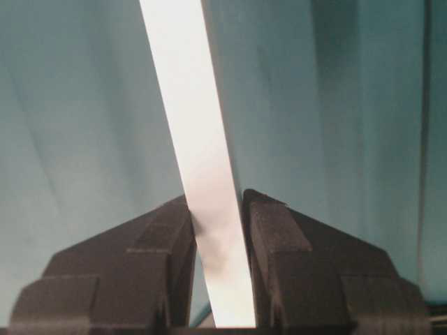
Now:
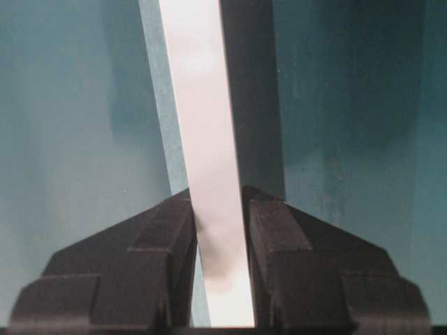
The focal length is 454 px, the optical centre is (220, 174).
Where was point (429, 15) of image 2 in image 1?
out of view
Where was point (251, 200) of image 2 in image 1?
on the gripper
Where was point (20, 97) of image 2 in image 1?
[110, 36]
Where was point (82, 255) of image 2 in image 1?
on the gripper
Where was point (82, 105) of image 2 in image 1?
[138, 38]
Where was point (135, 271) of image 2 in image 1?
on the gripper
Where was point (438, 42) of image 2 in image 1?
out of view
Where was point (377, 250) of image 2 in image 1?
on the gripper
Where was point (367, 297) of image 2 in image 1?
on the gripper
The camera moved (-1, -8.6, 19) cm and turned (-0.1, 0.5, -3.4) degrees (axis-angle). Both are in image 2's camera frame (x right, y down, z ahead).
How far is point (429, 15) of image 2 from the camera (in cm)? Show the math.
In image 1: out of view, so can't triangulate
Depth ≈ 15.2 cm
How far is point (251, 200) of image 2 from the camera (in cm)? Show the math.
In image 1: it moves with the camera, so can't triangulate
Depth ≈ 13.3 cm
